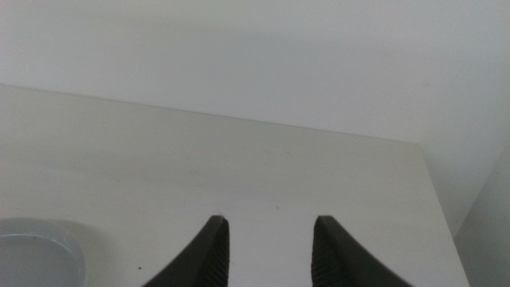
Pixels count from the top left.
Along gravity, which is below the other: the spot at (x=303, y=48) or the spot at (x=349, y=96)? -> the spot at (x=349, y=96)
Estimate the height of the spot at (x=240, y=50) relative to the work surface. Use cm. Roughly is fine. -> approximately 13 cm
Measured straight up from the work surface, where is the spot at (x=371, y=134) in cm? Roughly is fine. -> approximately 0 cm
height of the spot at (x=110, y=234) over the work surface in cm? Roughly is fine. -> approximately 0 cm
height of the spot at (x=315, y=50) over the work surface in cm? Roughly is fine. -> approximately 14 cm
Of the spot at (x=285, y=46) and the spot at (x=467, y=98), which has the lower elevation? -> the spot at (x=467, y=98)
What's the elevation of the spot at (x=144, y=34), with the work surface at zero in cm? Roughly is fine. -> approximately 14 cm
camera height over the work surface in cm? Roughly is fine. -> approximately 35 cm
